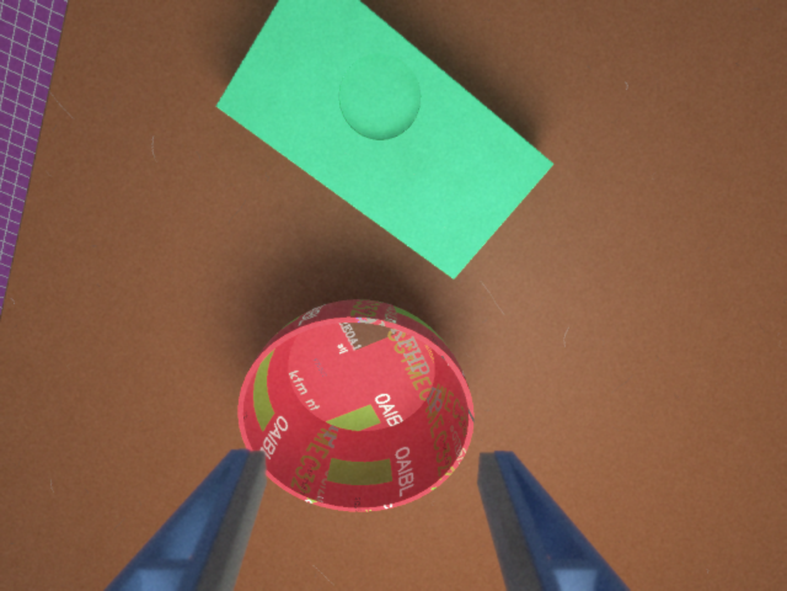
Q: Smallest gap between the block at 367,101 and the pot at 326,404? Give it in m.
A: 0.034
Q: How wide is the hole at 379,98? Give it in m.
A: 0.044
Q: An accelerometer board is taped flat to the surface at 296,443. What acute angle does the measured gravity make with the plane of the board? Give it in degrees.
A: 18
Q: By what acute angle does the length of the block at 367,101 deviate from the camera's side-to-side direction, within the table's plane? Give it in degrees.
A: 37
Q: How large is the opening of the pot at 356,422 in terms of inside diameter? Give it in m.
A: 0.142
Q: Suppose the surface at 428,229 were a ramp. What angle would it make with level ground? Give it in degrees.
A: 0
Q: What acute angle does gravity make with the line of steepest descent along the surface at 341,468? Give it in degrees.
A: 16
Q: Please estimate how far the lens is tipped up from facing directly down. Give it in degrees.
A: 24
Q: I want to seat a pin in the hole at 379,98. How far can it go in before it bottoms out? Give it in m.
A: 0.004
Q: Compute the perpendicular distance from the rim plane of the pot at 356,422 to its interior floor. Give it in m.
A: 0.061
